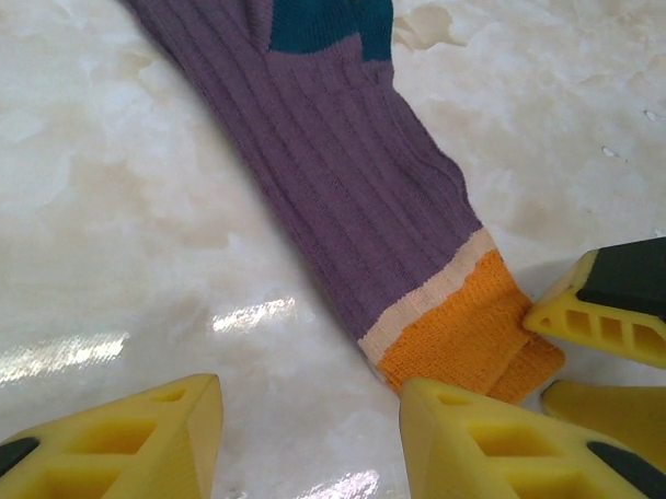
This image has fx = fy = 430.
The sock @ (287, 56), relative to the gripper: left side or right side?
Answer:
For the sock @ (287, 56), it's left.
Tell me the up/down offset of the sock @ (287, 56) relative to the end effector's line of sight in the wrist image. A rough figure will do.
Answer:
Nudge it 0.06m up.
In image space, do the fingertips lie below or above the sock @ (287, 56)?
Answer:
The fingertips appear below the sock @ (287, 56) in the photo.
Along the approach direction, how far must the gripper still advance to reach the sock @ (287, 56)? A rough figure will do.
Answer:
0.13m more.
